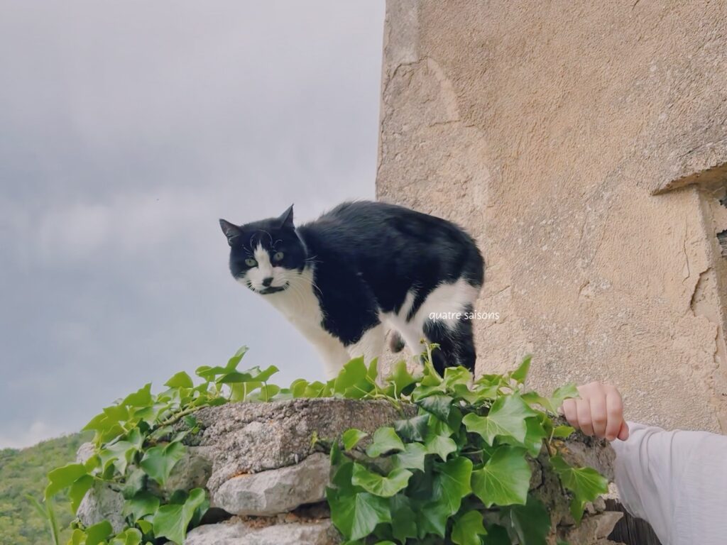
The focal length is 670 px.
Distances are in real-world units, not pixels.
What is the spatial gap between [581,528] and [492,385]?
8.2 inches

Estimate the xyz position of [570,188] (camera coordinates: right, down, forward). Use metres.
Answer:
(0.46, -0.19, 1.50)

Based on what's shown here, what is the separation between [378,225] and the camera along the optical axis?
1268mm

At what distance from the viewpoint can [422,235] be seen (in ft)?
4.11

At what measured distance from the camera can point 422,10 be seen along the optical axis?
5.62 feet

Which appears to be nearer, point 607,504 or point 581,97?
point 607,504

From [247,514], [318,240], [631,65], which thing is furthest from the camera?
[631,65]

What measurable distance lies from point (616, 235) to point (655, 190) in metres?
0.12

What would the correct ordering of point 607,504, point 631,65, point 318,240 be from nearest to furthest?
point 607,504 → point 318,240 → point 631,65

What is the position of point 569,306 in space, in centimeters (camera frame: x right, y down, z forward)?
(45, 7, 146)

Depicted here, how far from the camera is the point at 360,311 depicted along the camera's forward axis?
117 centimetres

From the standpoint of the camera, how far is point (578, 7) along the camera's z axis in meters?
1.55

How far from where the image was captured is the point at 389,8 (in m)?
1.75

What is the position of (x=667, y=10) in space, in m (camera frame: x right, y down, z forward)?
(0.65, -0.56, 1.43)

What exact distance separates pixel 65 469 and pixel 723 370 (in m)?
1.17

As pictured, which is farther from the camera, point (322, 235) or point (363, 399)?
point (322, 235)

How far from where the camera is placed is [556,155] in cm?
152

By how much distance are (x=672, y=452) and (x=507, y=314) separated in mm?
603

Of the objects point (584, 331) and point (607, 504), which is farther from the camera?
point (584, 331)

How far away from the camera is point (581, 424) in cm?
83

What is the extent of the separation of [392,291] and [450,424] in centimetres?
53

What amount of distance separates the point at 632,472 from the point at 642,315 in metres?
0.50

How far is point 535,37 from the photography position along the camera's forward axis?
1.58 m
